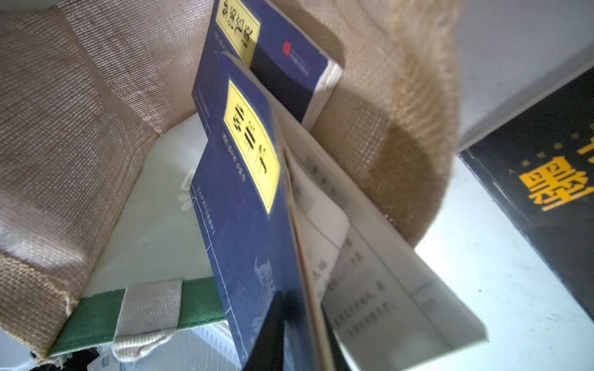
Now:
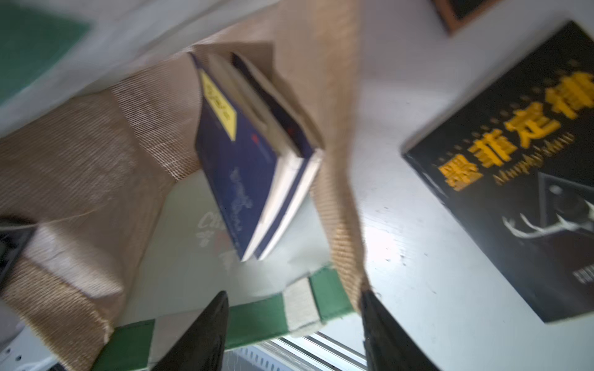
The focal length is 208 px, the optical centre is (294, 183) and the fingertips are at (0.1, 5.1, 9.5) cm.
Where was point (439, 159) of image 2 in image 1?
[522, 163]
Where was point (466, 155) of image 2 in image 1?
[572, 159]
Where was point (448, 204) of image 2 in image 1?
[526, 228]
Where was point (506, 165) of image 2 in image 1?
out of view
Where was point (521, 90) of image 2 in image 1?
out of view
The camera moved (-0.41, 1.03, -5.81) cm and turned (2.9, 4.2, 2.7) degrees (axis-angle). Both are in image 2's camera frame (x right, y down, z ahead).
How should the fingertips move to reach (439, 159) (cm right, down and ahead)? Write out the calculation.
Match in image 1: (522, 163)
Lens distortion: small
Corrected for the turn = (522, 163) rotated by (-2.9, -4.2, -2.7) degrees = (489, 165)
Disparity in x = 489 - 439 = 50 px
Pixels from centre = 489 - 294 = 195 px
Depth = (focal length · move right - pixels from centre · move ahead) / disparity = (208 · (-0.41) - 195 · (-5.81)) / 50 = (-85.28 - (-1132.95)) / 50 = 1047.67 / 50 = 21.0 cm
Right of the camera ≈ 14.5 cm
Down from the camera ≈ -2.2 cm
Offset = (right, down, depth) - fingertips = (14.5, -2.2, 21.0) - (0.1, 5.1, 9.5) = (14.4, -7.3, 11.5) cm
Between the fingers? no
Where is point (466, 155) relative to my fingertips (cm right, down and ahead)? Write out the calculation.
Match in image 1: (572, 159)
Lens distortion: small
Corrected for the turn = (572, 159) rotated by (-2.9, -4.2, -2.7) degrees = (531, 160)
Disparity in x = 531 - 466 = 65 px
Pixels from centre = 531 - 294 = 237 px
Depth = (focal length · move right - pixels from centre · move ahead) / disparity = (208 · (-0.41) - 237 · (-5.81)) / 65 = (-85.28 - (-1376.97)) / 65 = 1291.69 / 65 = 19.9 cm
Right of the camera ≈ 16.4 cm
Down from the camera ≈ -2.5 cm
Offset = (right, down, depth) - fingertips = (16.4, -2.5, 19.9) - (0.1, 5.1, 9.5) = (16.3, -7.6, 10.4) cm
Between the fingers? no
